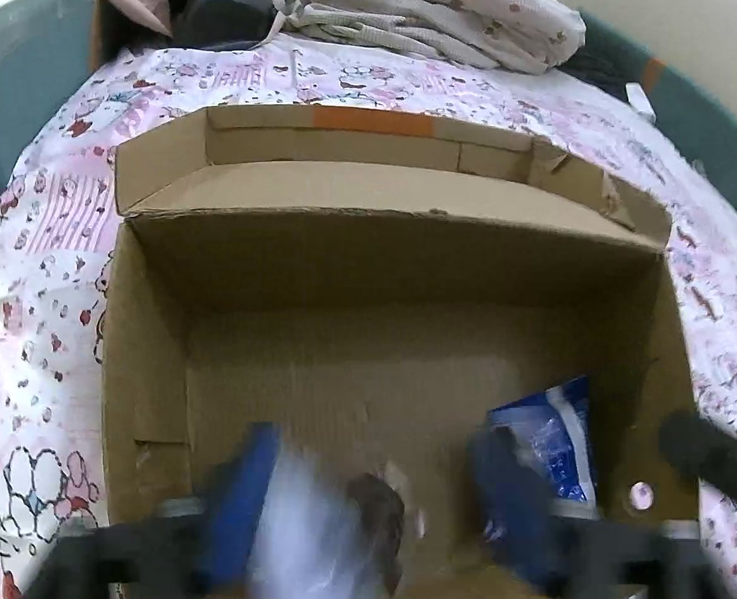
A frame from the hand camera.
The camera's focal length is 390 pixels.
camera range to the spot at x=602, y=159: 0.55 meters
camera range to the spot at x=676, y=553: 0.05 meters
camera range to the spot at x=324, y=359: 0.22 meters
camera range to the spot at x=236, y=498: 0.08 meters
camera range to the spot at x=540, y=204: 0.21 meters
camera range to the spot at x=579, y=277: 0.22 meters
